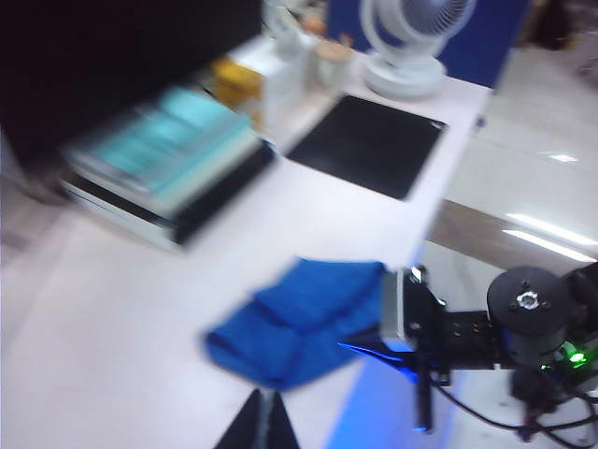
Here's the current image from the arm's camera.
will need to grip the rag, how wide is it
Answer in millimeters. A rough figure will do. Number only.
139
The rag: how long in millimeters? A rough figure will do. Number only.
257
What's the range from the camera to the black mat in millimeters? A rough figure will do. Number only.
916
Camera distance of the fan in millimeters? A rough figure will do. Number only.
1003
